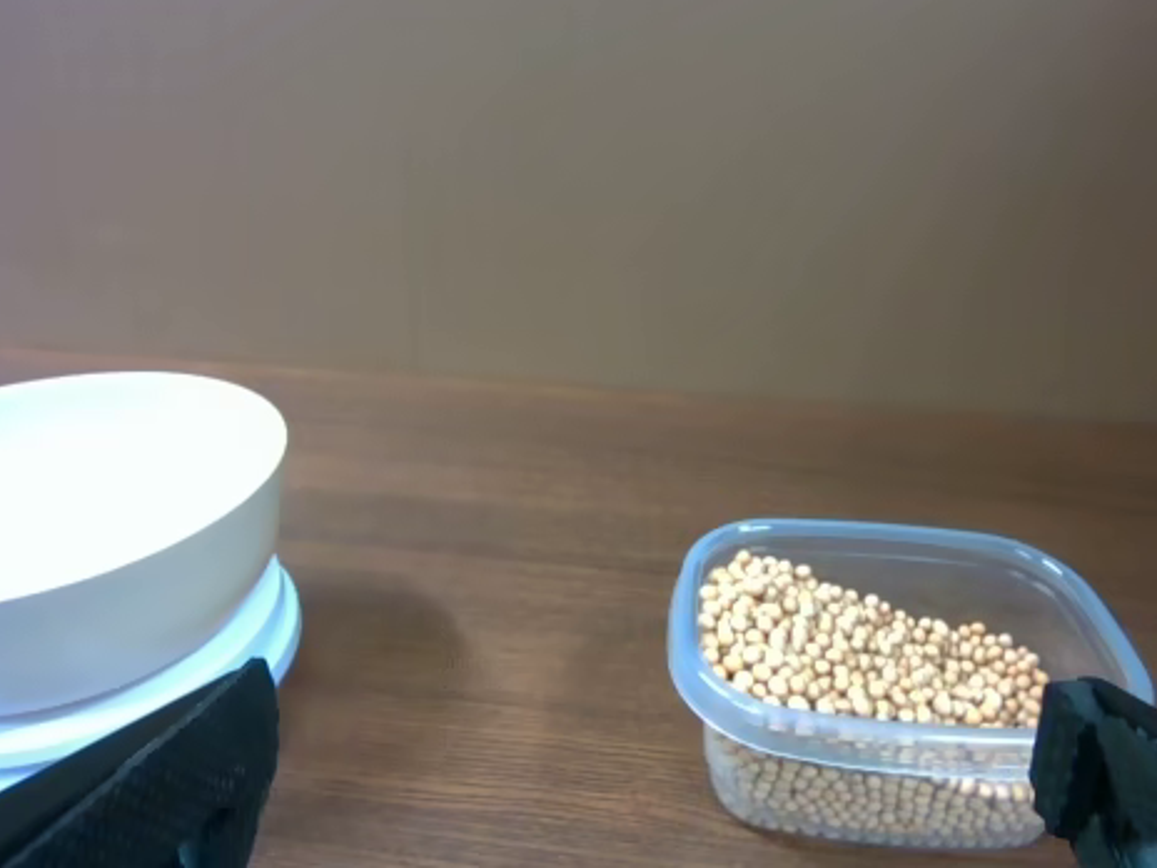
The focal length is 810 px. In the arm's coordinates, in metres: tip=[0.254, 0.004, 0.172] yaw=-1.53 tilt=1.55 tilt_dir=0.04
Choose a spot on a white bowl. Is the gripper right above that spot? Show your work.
White bowl: pixel (83, 485)
Going straight down, the gripper lands: below the picture
Offset right in the picture ≈ -0.259 m
Offset up in the picture ≈ 0.241 m
Picture right, in the arm's axes = (cos(yaw), sin(yaw)) = (cos(-1.53), sin(-1.53)) = (0.041, -0.999)
Picture up, in the arm's axes = (-sin(yaw), cos(yaw)) = (0.999, 0.041)
Move = offset right × picture right + offset up × picture up = -0.259 × (0.041, -0.999) + 0.241 × (0.999, 0.041) = (0.230, 0.269) m
Target = tip + move = (0.254, 0.004) + (0.230, 0.269) = (0.484, 0.273) m
Distance to move = √(0.230² + 0.269²) = 0.354 m
Lined up (within 0.02 m)? 0.354 ≥ 0.02, so no
